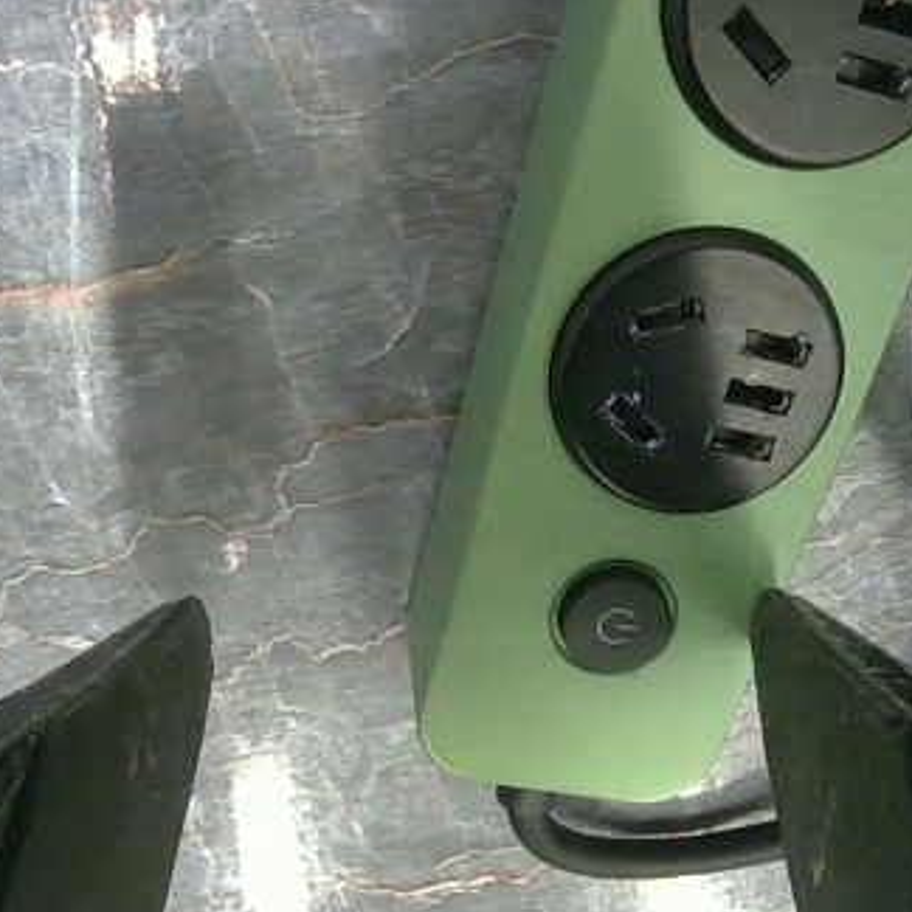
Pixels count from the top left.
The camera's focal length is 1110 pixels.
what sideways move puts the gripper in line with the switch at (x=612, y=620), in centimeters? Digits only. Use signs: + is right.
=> +1.8
